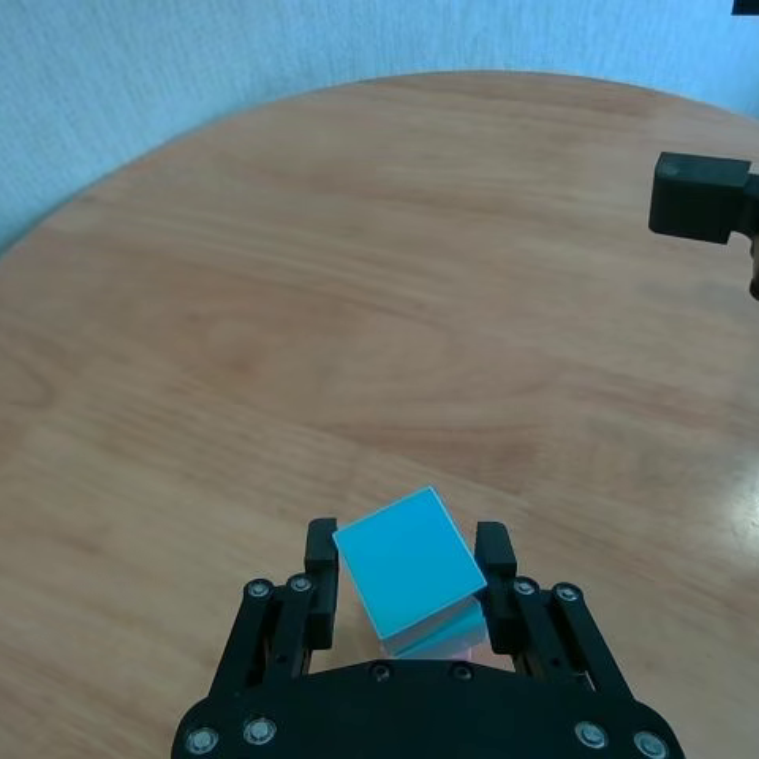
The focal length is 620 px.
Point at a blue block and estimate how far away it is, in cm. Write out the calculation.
Location: (416, 576)
Endpoints: (382, 510), (440, 626)
Span in the image = √((440 - 382)² + (626 - 510)²) = 130 px
True span ≈ 3.2 cm
Distance = focal length · true span / span in the image = 620 · 3.2 / 130 = 15.3 cm
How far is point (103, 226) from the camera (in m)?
0.399
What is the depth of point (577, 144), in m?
0.382
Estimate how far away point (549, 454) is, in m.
0.273
